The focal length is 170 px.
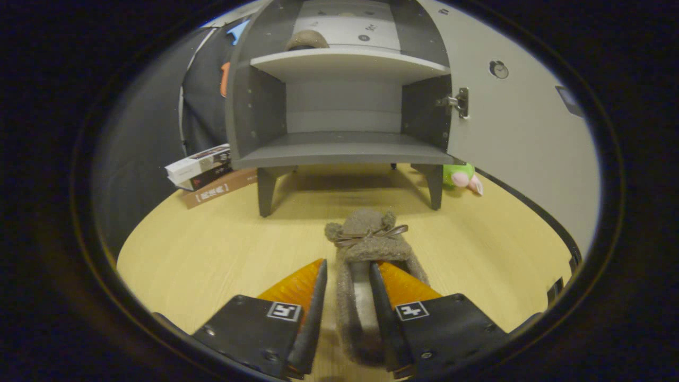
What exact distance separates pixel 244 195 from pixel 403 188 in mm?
378

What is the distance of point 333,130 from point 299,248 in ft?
1.188

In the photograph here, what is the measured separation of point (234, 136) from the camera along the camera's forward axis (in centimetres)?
18.0

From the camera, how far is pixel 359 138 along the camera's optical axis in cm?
32.8

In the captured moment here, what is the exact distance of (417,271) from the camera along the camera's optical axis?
0.449 ft

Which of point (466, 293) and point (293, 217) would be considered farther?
point (293, 217)

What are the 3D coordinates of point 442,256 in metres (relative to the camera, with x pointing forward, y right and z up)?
(0.195, 0.137, -0.101)

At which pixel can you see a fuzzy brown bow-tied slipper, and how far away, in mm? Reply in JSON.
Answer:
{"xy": [365, 249], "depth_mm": 136}

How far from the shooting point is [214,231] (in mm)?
236

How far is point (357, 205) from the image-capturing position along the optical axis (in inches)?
12.67

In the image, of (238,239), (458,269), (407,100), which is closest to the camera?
(458,269)

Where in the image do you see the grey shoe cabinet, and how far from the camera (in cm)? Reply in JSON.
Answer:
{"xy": [345, 105], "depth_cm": 40.6}

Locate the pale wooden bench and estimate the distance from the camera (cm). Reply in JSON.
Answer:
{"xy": [211, 249], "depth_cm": 19.5}

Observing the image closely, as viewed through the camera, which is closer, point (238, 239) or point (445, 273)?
point (445, 273)

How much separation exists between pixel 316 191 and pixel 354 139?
0.497 ft

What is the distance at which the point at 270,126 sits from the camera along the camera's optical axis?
0.311 meters

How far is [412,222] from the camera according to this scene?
272 mm

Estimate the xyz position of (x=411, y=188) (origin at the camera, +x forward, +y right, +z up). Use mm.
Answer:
(392, 163, 15)

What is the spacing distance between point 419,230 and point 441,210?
94mm

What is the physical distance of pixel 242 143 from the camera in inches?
8.09
